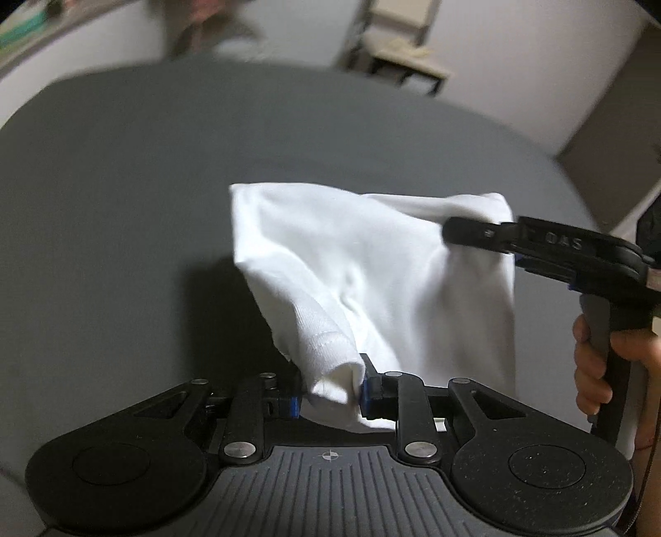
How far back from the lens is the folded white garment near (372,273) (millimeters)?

Relative to the camera, the folded white garment near (372,273) sits at a depth of 200 millimeters.

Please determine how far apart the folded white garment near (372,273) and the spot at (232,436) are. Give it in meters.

In the real scene, the folded white garment near (372,273) and the spot at (232,436) are separated by 0.151 meters, point to point.

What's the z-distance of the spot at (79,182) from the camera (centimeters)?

Seen from the camera, the spot at (79,182) lies at a depth of 26.3 centimeters.

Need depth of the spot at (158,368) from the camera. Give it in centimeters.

In this image, the depth of the spot at (158,368) is roughly 19.9 centimeters.

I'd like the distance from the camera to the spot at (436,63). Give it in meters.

The estimated depth of the spot at (436,63) from the camera is 1.471 meters.

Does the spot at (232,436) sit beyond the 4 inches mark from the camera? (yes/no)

no

